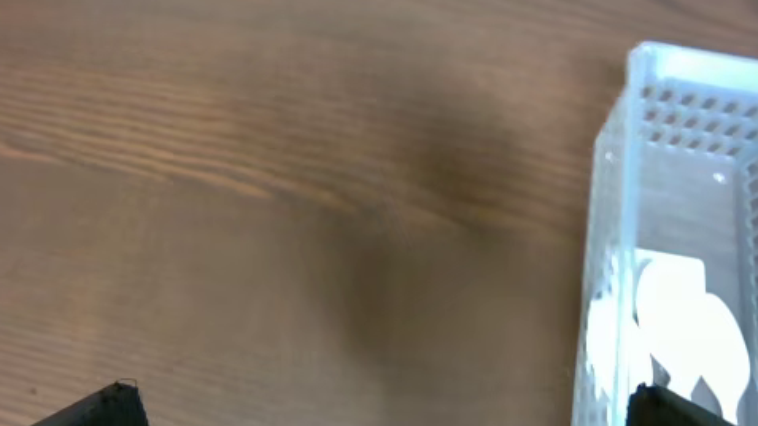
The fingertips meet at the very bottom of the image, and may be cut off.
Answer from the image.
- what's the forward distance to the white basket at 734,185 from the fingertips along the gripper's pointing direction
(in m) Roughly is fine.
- 0.28m.
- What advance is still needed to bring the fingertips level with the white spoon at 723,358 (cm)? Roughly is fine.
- 19cm.
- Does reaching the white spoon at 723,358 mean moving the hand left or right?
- Right.
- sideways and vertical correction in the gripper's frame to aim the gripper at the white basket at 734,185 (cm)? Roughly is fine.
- 26cm to the right, 6cm down.
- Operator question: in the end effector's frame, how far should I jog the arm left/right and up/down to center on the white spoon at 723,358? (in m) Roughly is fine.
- 0.22m to the right, 0.14m down.
